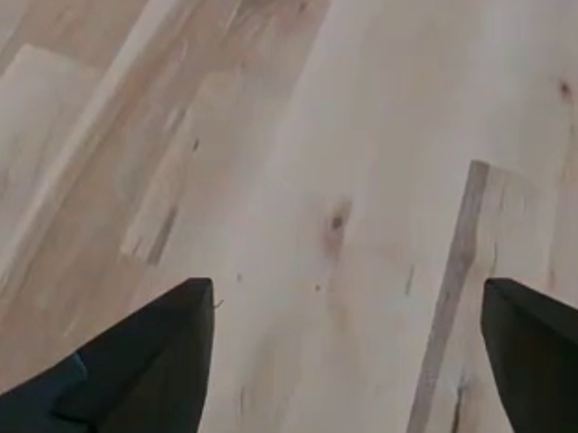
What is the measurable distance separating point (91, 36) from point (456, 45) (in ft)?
0.61

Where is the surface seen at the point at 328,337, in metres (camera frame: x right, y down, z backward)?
(0.016, 0.049, -0.245)

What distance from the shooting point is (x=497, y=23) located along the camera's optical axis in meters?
0.32

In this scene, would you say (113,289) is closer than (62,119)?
Yes

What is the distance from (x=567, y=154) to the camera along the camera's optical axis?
289mm

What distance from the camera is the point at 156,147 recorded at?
0.27 m

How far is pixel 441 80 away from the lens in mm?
300

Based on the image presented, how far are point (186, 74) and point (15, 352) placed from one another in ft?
0.47

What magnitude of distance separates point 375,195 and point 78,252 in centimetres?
13.0

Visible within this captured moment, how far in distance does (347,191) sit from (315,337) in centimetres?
6.8

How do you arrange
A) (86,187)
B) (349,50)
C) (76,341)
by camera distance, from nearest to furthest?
(76,341) → (86,187) → (349,50)

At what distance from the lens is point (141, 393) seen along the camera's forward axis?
69 mm

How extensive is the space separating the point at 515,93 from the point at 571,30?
5.8 cm

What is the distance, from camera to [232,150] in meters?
0.27

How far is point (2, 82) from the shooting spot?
27.8cm

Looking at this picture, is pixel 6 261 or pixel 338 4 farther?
pixel 338 4

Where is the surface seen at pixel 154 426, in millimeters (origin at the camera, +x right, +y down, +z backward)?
(-17, 26, -75)

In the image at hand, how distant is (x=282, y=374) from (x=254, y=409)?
17mm

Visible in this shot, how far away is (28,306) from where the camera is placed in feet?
0.79

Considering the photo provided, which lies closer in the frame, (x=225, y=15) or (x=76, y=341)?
(x=76, y=341)

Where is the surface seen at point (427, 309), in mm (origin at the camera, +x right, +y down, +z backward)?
(58, 39, -253)

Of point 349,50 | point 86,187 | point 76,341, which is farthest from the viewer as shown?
point 349,50

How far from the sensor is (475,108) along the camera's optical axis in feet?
0.97
